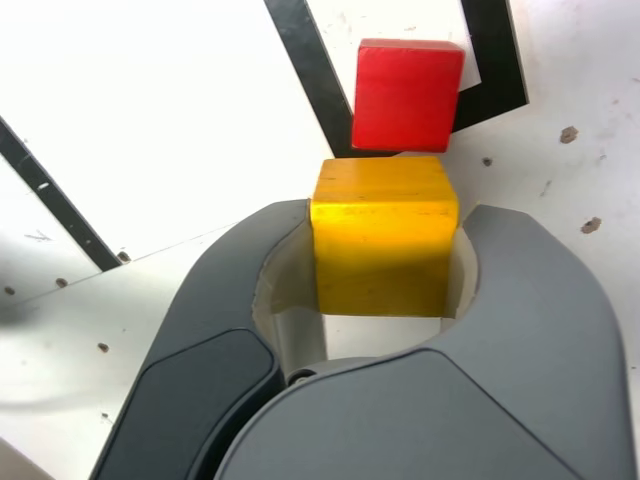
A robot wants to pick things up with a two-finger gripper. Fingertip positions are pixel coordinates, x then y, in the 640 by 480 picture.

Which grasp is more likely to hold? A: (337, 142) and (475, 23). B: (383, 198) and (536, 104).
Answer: A

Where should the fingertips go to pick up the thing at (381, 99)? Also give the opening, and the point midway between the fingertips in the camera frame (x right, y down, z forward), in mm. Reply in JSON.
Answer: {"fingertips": [[333, 85], [471, 92]], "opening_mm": 63, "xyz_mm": [39, -70, 180]}

